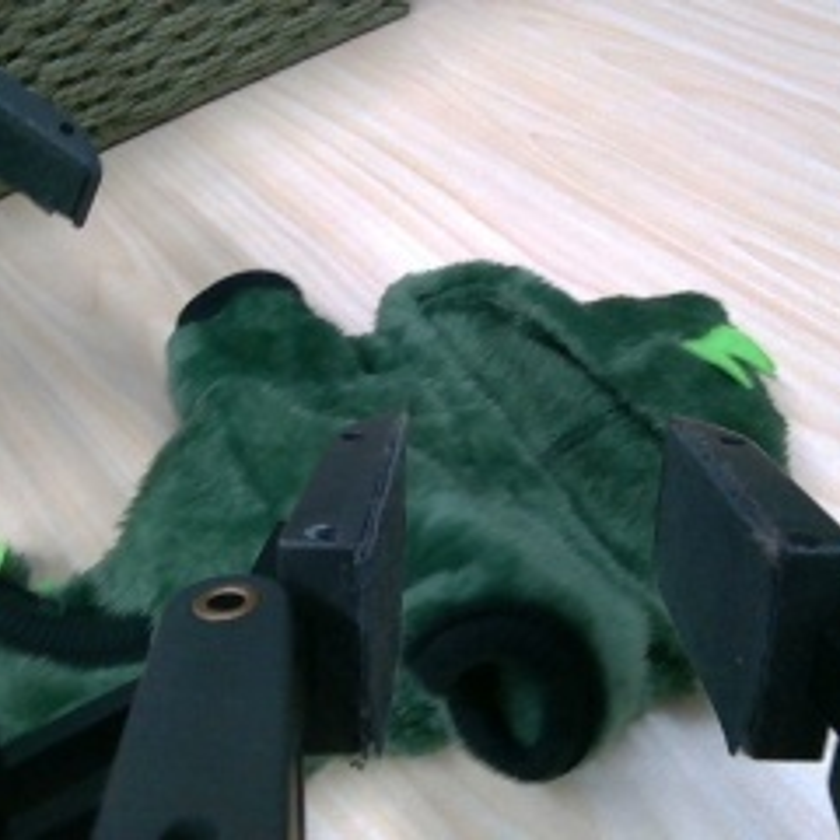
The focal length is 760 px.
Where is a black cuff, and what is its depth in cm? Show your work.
Position in the image: (505, 663)
Endpoints: (468, 613), (576, 764)
Span in the image = sqrt((576 - 468)**2 + (764 - 613)**2) = 186 px
Physical span ~ 3.6 cm
Depth = focal length * physical span / span in the image = 760 * 3.6 / 186 = 14.7 cm
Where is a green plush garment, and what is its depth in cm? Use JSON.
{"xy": [537, 379], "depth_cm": 22.4}
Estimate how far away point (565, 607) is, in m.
0.14
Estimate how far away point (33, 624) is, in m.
0.16
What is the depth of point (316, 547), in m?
0.07
